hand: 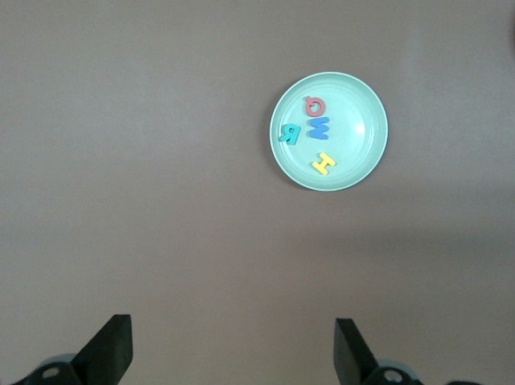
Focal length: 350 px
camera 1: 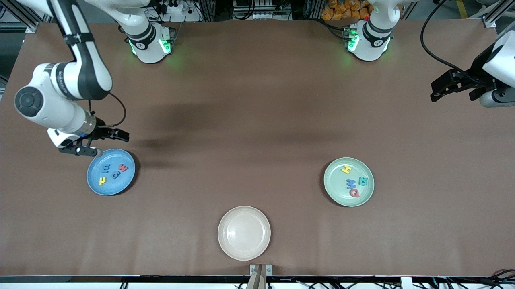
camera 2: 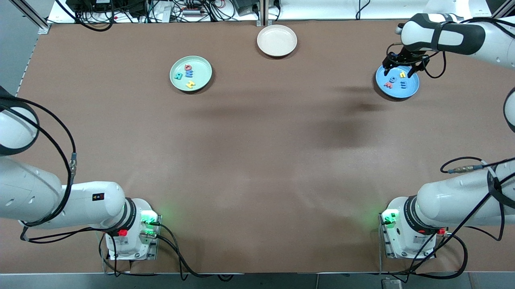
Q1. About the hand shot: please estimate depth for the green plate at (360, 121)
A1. ~59.9 cm.

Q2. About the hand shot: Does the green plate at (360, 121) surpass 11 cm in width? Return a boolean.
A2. True

